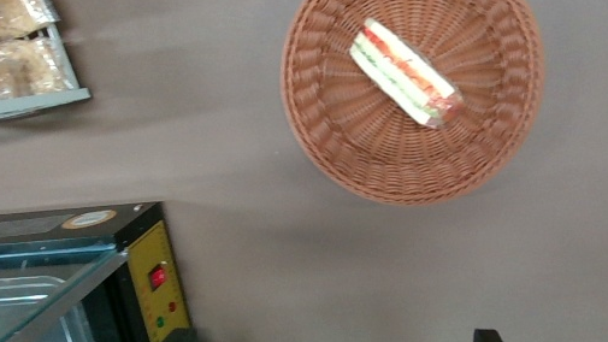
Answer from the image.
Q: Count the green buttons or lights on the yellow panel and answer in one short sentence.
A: There is one green button or light on the yellow panel.
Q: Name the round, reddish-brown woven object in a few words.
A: A wicker basket
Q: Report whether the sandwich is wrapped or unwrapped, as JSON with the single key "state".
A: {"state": "wrapped"}
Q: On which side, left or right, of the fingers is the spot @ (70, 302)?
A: Left for the spot @ (70, 302).
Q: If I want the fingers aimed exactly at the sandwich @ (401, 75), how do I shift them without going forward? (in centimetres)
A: Correction is 4.2 centimetres to the right and 11.2 centimetres up.
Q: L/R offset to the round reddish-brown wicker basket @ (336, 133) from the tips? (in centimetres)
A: It's 3.2 centimetres to the left.
